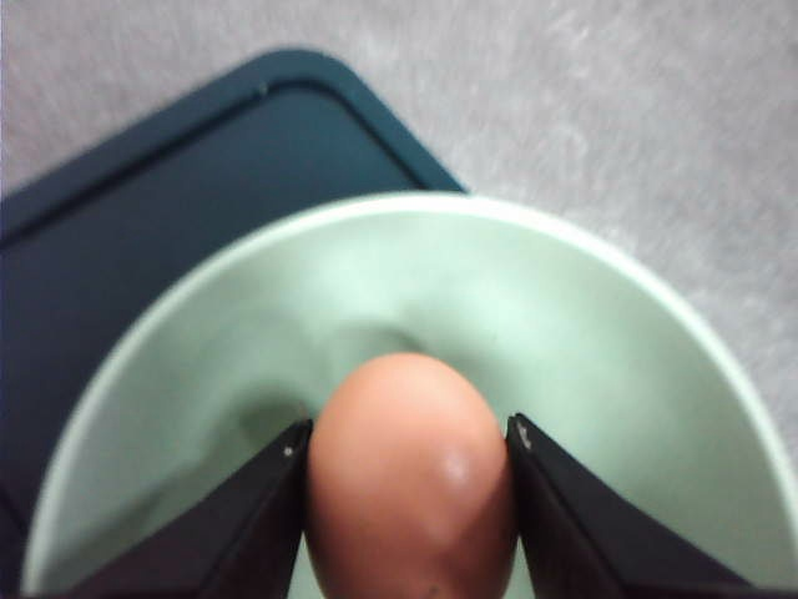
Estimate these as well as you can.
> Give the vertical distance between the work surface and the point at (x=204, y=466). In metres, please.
0.031 metres
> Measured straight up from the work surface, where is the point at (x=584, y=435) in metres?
0.026 metres
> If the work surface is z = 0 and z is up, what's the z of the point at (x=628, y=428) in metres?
0.036 metres
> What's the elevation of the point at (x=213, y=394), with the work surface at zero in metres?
0.038 metres
